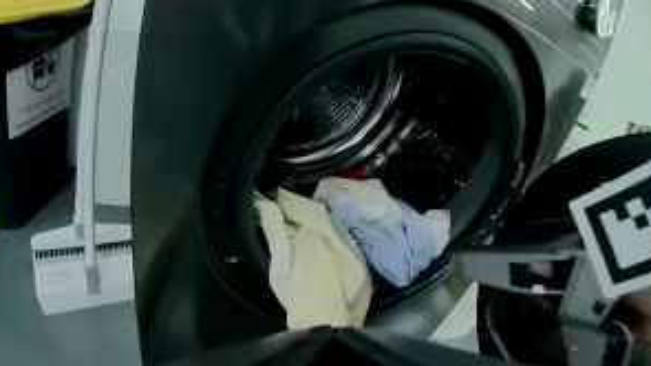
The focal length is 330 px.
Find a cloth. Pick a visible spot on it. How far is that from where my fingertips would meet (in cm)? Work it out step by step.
Where the fingertips would meet: at (347, 316), depth ~ 11.0 cm
Cloth: at (398, 241), depth ~ 47.3 cm
Ahead = object depth - fingertip depth = 47.3 - 11.0 = 36.3 cm
Right of the fingertips ~ 9.9 cm
Down from the fingertips ~ 6.1 cm
Distance = sqrt(ahead**2 + right**2 + down**2) = sqrt(36.3**2 + 9.9**2 + 6.1**2) = 38.1 cm
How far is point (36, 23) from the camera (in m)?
0.523
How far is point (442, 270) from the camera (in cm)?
54.2
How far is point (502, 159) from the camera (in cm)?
46.3
